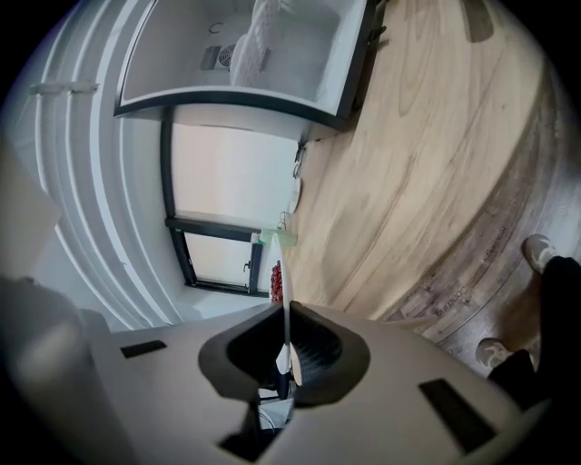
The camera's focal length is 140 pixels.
Question: distance from camera to pixel (340,113)? Give it in cm. Just the number.
Answer: 17.0

Question: What's the range from the camera to pixel (178,272)? Give it in cm. Just the number.
Answer: 130.6

Question: depth from camera for pixel (227,213)
Give it in cm. Just the number.
Answer: 112.1

Question: How far into the scene is pixel (404,245), counting from the camera? Give it in cm. Just the number.
Answer: 10.6

Question: Give an estimate of the distance between pixel (178,272) and pixel (404,245). Give it in cm. Just the number.
Answer: 189.8

Question: What distance separates pixel (287,186) from the camera? Give it in cm. Just the number.
Answer: 103.0

